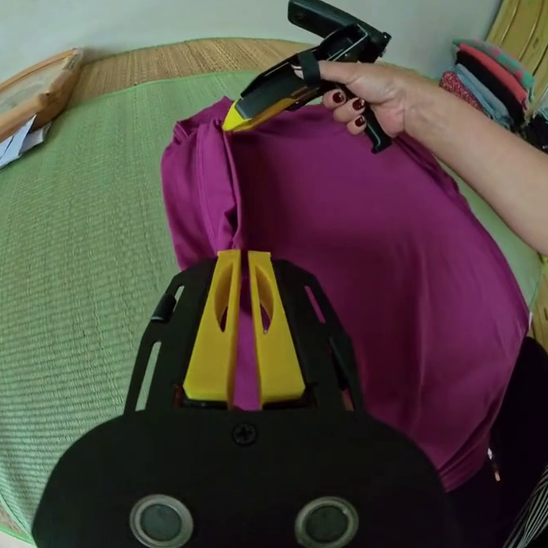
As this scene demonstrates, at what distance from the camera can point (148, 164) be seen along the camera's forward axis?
26.2cm

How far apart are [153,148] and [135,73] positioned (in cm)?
31.6

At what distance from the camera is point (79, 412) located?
0.498ft

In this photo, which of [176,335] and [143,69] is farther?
[143,69]

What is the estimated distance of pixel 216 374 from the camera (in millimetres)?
67

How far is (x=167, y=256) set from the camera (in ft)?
0.75

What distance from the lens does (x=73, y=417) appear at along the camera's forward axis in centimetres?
14.7

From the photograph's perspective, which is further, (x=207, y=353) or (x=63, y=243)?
(x=63, y=243)

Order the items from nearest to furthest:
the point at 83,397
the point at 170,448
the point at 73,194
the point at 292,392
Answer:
the point at 170,448 → the point at 292,392 → the point at 83,397 → the point at 73,194

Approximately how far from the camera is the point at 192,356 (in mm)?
70

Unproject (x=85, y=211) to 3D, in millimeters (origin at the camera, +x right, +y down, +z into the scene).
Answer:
(-238, -77, 221)

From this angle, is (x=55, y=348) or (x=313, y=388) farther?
(x=55, y=348)

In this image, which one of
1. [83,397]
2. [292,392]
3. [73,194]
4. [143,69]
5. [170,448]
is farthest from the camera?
[143,69]

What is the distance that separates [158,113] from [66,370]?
1.331 feet

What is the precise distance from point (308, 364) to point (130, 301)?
0.675 ft

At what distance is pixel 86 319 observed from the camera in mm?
186

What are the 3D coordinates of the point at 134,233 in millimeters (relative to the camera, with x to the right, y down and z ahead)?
(-159, -45, 228)

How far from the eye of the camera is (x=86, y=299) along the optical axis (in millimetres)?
193

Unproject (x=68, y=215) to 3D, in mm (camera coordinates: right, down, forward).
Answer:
(-265, -73, 213)

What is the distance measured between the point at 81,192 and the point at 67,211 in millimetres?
34

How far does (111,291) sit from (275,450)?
233mm

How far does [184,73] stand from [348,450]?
0.62m

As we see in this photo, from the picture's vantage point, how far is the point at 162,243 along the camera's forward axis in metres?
0.23
